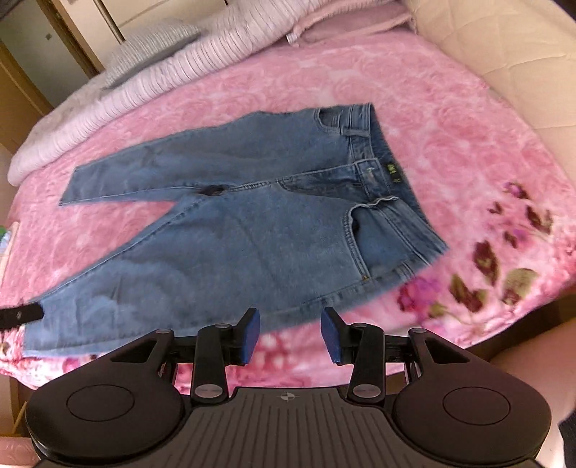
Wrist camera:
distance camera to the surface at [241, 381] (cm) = 31.8
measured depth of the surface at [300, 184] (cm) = 41.3
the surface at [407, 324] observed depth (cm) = 29.0
